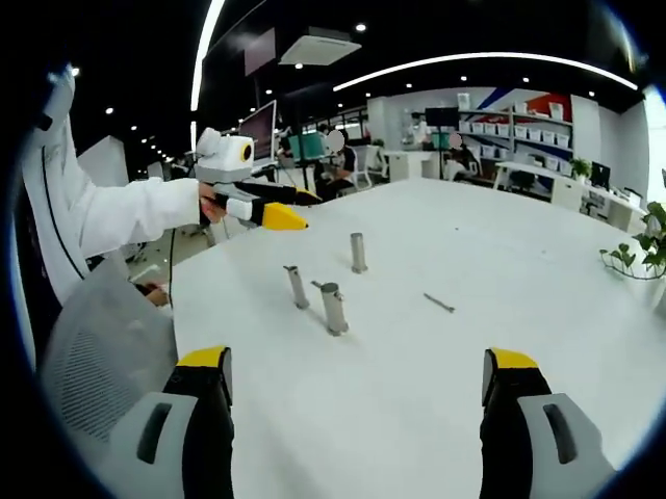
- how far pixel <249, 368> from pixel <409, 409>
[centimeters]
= 18
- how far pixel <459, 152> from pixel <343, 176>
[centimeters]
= 289
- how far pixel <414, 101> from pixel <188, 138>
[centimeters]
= 568
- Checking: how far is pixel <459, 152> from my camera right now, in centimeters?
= 377
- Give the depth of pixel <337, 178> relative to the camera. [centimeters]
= 255
